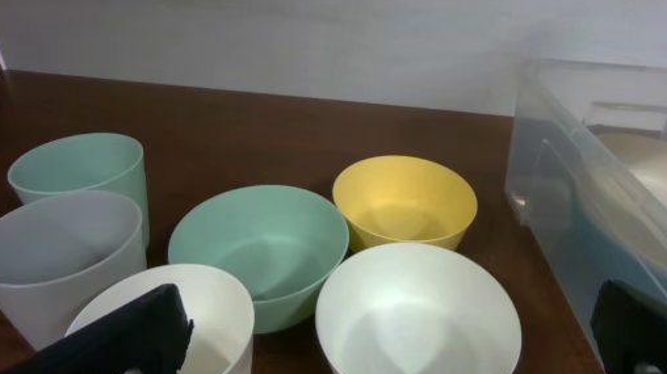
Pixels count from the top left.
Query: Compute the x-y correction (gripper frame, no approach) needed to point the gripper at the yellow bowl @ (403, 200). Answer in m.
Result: Right by 0.008 meters, then down by 0.147 meters.
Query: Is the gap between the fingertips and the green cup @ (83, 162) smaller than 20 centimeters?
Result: No.
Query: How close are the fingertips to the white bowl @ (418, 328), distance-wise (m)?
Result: 0.210 meters.
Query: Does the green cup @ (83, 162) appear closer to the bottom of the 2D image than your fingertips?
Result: No.
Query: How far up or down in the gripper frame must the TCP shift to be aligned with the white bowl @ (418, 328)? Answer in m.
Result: Down by 0.159 meters.
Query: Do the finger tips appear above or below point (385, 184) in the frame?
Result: Below.
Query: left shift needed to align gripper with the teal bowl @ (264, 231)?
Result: Yes.
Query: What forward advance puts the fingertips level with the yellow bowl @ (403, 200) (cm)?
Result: 27.8 centimeters.
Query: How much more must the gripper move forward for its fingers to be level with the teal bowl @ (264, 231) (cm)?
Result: 21.3 centimeters.
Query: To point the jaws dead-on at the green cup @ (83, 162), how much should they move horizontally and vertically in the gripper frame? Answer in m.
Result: Left by 0.228 meters, then down by 0.069 meters.
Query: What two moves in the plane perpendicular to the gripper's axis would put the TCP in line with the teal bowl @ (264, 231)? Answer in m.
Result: Left by 0.106 meters, then down by 0.137 meters.
